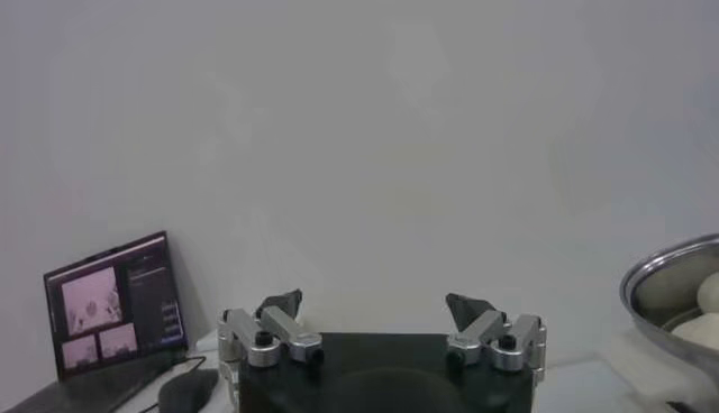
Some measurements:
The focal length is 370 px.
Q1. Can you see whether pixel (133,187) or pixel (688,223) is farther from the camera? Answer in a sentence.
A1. Between pixel (133,187) and pixel (688,223), the object deeper in the scene is pixel (133,187).

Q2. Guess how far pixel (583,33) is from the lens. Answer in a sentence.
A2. Along the camera's viewing axis, pixel (583,33) is 572 millimetres out.

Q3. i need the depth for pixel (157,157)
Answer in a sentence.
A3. In camera coordinates, pixel (157,157) has a depth of 777 millimetres.

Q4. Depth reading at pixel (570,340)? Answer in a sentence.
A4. The estimated depth of pixel (570,340) from the camera is 627 millimetres.

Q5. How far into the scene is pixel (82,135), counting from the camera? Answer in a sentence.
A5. Seen from the camera, pixel (82,135) lies at a depth of 815 millimetres.

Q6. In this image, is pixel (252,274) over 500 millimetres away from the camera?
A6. yes

